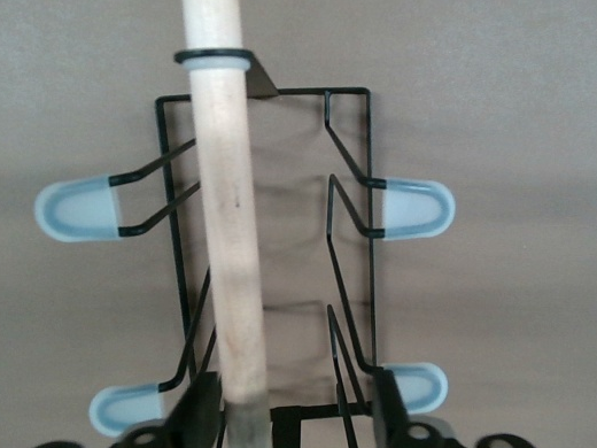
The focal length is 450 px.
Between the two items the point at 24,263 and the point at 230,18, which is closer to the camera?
the point at 230,18

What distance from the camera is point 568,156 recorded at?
0.929ft

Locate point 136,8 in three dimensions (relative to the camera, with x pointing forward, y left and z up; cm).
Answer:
(26.7, 9.6, 12.7)

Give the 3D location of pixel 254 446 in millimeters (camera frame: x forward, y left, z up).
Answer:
(137, 13, -68)

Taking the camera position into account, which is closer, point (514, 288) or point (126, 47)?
point (126, 47)

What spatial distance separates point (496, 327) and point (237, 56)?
280 mm

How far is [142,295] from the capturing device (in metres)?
0.31

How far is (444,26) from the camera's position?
0.874 ft

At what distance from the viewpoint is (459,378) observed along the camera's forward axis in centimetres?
31.9

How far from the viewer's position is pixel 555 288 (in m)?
0.30

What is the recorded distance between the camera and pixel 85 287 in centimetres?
30.6

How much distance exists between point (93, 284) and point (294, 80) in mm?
189

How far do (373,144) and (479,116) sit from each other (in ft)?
0.23

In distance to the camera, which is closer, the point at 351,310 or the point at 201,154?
the point at 201,154

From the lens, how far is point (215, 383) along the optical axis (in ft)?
0.52

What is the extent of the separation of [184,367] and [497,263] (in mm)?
222

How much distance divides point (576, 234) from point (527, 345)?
8.7 cm

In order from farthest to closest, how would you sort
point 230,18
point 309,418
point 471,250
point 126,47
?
1. point 309,418
2. point 471,250
3. point 126,47
4. point 230,18

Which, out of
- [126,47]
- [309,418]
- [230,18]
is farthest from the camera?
[309,418]

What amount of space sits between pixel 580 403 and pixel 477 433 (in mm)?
82

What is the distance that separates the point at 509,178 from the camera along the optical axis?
11.29 inches

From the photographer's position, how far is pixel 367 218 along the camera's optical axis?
0.29 m

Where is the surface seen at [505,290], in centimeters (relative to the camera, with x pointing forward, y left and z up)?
(30.4, -14.6, -4.6)
